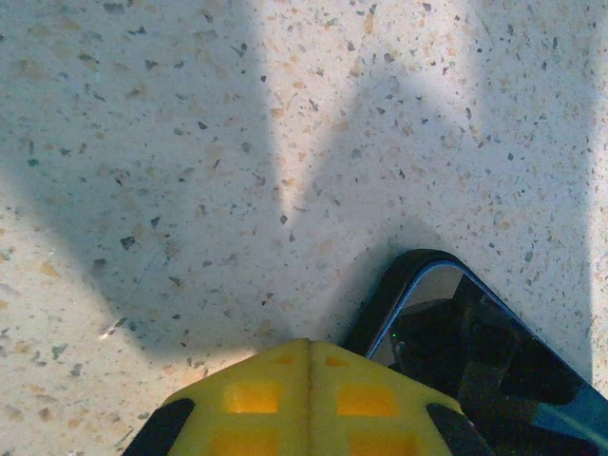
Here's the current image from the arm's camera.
**What depth would a depth sensor at the camera report for the spot at pixel (479, 98)?
1. 12.6 centimetres
2. 2.7 centimetres
3. 5.8 centimetres
4. 27.3 centimetres**
1. 12.6 centimetres

**What depth would a depth sensor at the camera report for the spot at pixel (394, 205)?
1. 5.6 centimetres
2. 11.1 centimetres**
2. 11.1 centimetres

**What depth would a depth sensor at the camera report for the spot at pixel (326, 45)?
1. 5.1 centimetres
2. 9.9 centimetres**
2. 9.9 centimetres

